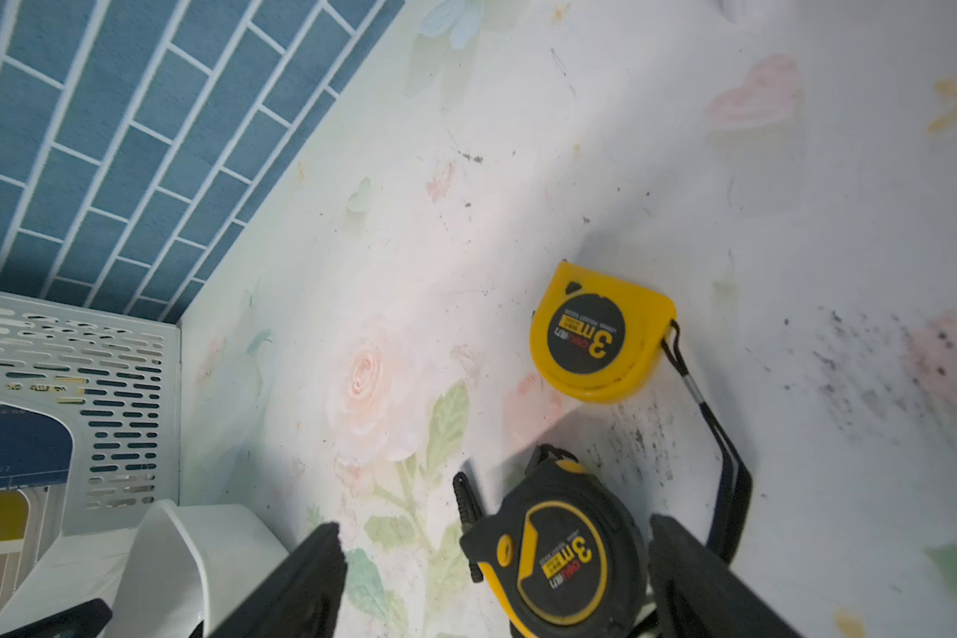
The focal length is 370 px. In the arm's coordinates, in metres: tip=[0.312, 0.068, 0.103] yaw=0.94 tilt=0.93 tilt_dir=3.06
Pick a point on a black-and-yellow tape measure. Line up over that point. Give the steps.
Black-and-yellow tape measure: at (558, 552)
Where the gripper would land: (584, 504)
Error right in the picture ~ -0.010 m
Error up in the picture ~ -0.016 m
Picture right, in the arm's axes = (cos(yaw), sin(yaw)) = (cos(0.94), sin(0.94)) = (0.590, 0.808)
Picture up, in the arm's axes = (-sin(yaw), cos(yaw)) = (-0.808, 0.590)
Move = error right * picture right + error up * picture up = -0.010 * (0.590, 0.808) + (-0.016) * (-0.808, 0.590) = (0.007, -0.018) m
Goal = tip + move = (0.312, 0.068) + (0.007, -0.018) = (0.319, 0.050) m
Distance to move = sqrt(0.007**2 + (-0.018)**2) = 0.019 m
Lined up before moving (within 0.02 m)? 0.019 < 0.02, so yes
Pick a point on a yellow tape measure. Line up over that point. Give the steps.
Yellow tape measure: at (598, 337)
Where the gripper would land: (584, 504)
Error right in the picture ~ 0.009 m
Error up in the picture ~ 0.064 m
Picture right, in the arm's axes = (cos(yaw), sin(yaw)) = (cos(0.94), sin(0.94)) = (0.590, 0.808)
Picture up, in the arm's axes = (-sin(yaw), cos(yaw)) = (-0.808, 0.590)
Move = error right * picture right + error up * picture up = 0.009 * (0.590, 0.808) + 0.064 * (-0.808, 0.590) = (-0.046, 0.045) m
Goal = tip + move = (0.312, 0.068) + (-0.046, 0.045) = (0.266, 0.113) m
Distance to move = sqrt((-0.046)**2 + 0.045**2) = 0.064 m
Lined up before moving (within 0.02 m)? 0.064 >= 0.02, so no
